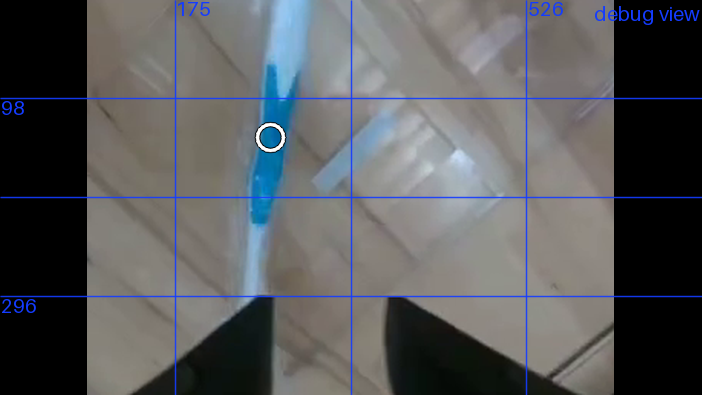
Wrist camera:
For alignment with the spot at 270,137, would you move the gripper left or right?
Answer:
Should be left.
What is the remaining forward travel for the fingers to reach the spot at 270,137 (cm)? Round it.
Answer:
About 10 centimetres along the axis.
